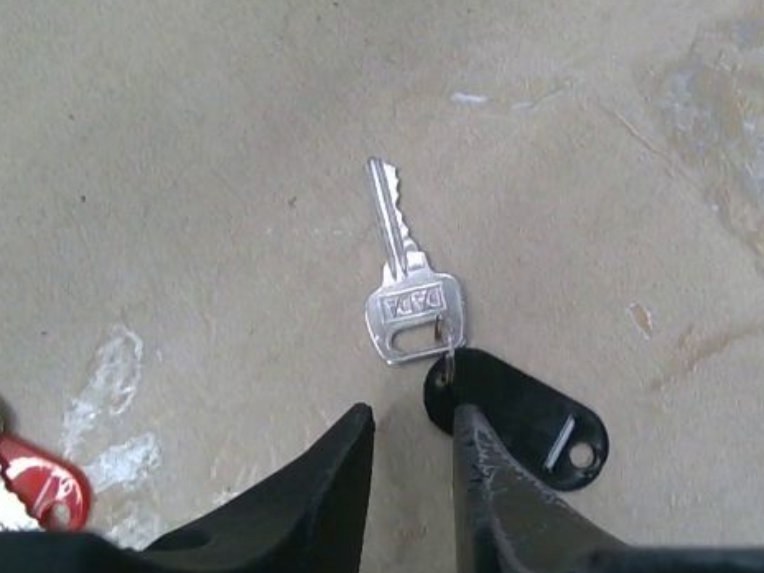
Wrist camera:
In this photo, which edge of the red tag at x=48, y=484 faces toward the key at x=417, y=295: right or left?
right

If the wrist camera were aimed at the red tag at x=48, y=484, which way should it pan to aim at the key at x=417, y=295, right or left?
right

